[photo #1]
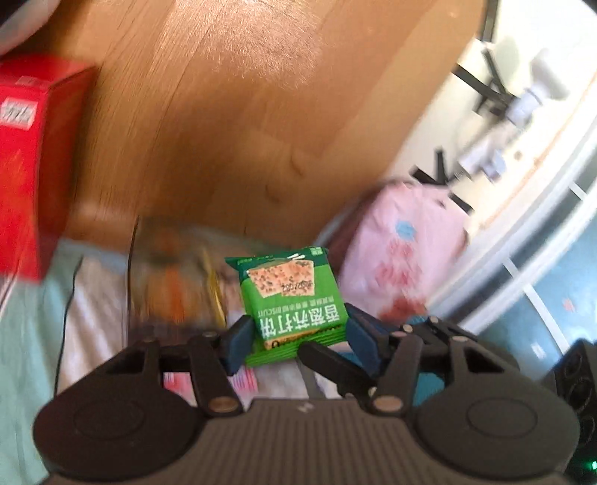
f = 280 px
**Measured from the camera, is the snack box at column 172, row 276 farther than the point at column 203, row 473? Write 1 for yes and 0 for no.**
1

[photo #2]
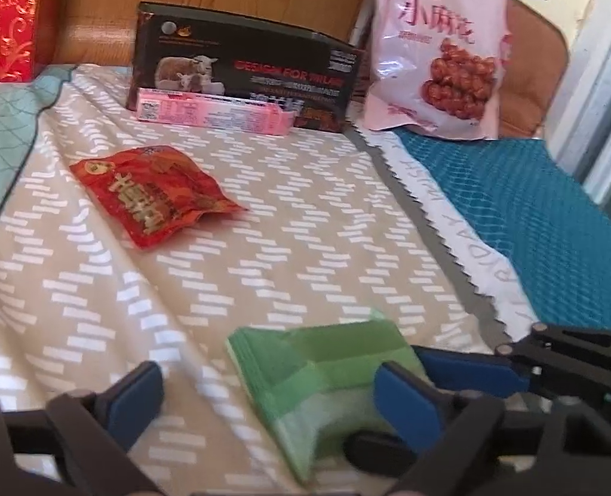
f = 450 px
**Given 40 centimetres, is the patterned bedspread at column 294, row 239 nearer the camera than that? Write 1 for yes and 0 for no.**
1

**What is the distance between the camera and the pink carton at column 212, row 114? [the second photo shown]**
The pink carton at column 212, row 114 lies at roughly 33.6 centimetres from the camera.

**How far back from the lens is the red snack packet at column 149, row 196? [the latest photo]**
The red snack packet at column 149, row 196 is at a depth of 22.2 centimetres.

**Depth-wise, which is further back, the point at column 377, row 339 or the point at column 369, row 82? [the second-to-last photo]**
In terms of distance to the camera, between the point at column 377, row 339 and the point at column 369, row 82 the larger belongs to the point at column 369, row 82.

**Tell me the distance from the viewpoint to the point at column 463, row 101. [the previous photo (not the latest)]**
The estimated depth of the point at column 463, row 101 from the camera is 31.9 centimetres.

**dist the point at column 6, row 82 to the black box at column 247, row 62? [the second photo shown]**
Measured point to point, the point at column 6, row 82 and the black box at column 247, row 62 are 23.9 centimetres apart.

